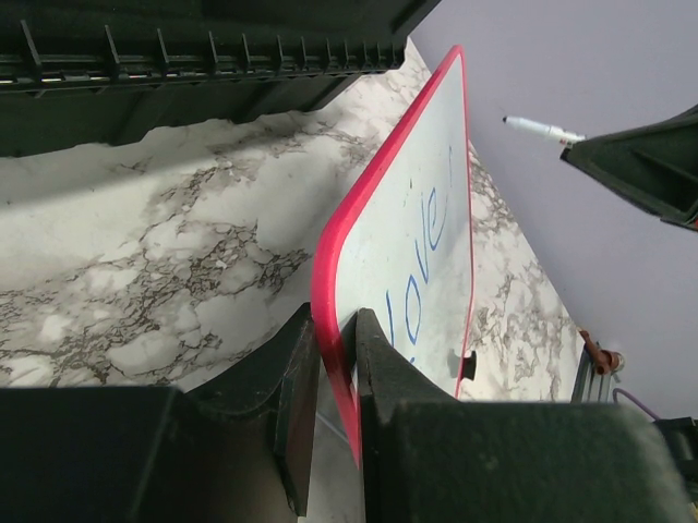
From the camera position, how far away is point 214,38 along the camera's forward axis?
215mm

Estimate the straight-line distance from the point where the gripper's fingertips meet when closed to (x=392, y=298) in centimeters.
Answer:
4.2

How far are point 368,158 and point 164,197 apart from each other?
27.9 cm

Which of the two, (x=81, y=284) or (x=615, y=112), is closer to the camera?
(x=81, y=284)

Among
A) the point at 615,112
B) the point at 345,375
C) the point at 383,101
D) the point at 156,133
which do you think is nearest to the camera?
the point at 345,375

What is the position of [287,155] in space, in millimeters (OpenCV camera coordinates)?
(-62, -108, 412)

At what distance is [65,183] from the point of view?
0.832 ft

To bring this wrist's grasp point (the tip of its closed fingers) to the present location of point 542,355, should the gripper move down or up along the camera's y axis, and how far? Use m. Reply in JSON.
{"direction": "down", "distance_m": 0.118}

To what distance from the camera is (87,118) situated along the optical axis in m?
0.231

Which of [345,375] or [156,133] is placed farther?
[156,133]

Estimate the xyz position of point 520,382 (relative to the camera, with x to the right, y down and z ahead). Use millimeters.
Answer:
(224, 154, 563)

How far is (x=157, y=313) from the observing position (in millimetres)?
262

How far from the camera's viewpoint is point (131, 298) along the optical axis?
0.254 m

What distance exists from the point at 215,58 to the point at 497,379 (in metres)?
0.467

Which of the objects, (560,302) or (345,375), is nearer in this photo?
(345,375)

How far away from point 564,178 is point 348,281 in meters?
0.769

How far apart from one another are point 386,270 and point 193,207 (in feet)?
0.635

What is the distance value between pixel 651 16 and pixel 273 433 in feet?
2.786

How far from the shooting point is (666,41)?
0.645 meters

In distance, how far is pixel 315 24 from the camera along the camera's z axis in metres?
0.277

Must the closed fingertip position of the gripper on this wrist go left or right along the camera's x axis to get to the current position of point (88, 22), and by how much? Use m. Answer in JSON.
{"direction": "left", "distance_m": 0.094}

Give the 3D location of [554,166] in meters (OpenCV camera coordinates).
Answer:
(0.372, -0.185, 0.779)

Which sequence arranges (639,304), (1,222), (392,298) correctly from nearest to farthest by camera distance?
1. (392,298)
2. (1,222)
3. (639,304)

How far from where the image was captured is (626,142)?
0.891 feet

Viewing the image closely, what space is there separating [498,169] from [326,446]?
0.683 metres

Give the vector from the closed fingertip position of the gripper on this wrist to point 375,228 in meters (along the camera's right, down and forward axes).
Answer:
(0.015, -0.033, 0.012)

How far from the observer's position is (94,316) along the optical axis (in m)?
0.236
